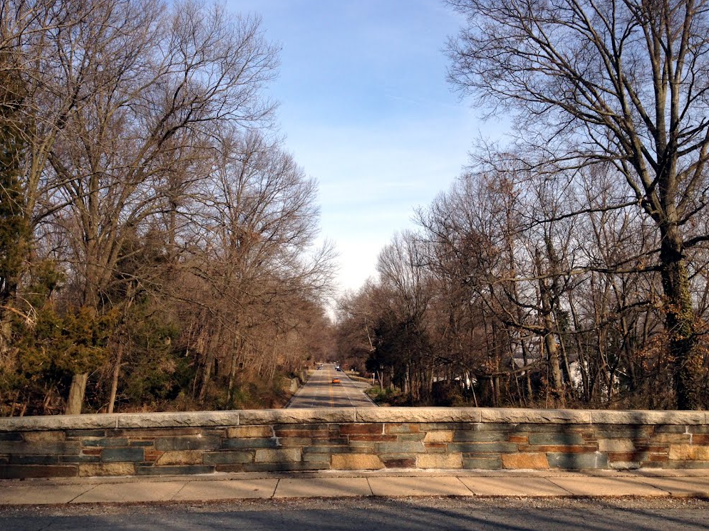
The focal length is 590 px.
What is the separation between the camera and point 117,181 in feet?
49.9

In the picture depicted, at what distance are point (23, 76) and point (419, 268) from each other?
36.6 metres

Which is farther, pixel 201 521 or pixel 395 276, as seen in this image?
pixel 395 276

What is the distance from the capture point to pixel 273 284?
98.0 feet

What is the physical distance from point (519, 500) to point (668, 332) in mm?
7533

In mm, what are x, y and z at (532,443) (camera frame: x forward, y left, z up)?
(7854, -2360, -2366)

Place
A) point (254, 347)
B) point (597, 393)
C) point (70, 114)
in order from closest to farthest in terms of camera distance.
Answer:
point (70, 114)
point (597, 393)
point (254, 347)

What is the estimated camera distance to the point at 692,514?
19.7 feet

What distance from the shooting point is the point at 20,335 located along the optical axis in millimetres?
13331

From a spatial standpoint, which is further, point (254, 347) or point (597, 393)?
point (254, 347)

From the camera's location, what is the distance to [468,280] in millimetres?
17099

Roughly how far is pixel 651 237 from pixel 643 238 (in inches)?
163

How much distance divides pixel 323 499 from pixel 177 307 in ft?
51.3

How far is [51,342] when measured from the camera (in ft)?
46.1

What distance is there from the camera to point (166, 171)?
51.6ft

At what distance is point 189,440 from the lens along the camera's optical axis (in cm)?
764

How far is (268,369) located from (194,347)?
879 inches

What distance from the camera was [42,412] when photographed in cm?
1922

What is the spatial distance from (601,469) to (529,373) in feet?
56.7

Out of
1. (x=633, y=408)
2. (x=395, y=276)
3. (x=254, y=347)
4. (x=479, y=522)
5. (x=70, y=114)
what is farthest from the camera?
(x=395, y=276)

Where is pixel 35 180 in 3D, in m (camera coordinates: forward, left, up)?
(14.21, 7.62, 2.03)

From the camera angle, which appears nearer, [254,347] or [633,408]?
[633,408]

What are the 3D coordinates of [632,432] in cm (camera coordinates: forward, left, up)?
(795, -373, -224)
